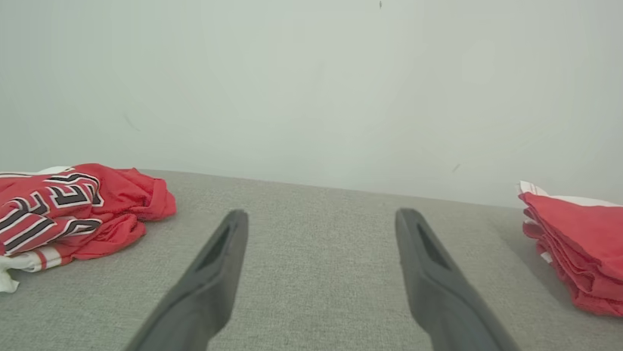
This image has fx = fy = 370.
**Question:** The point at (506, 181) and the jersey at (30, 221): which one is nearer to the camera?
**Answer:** The jersey at (30, 221), it seems.

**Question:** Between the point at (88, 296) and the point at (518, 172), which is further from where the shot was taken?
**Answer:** The point at (518, 172).

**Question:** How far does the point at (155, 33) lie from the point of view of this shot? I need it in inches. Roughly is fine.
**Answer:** Looks like 24 inches.

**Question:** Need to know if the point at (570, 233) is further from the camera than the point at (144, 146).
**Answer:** Nope

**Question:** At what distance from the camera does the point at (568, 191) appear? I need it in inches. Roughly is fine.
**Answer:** 27 inches or so.

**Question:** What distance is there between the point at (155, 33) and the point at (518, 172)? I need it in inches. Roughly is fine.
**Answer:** Approximately 26 inches.

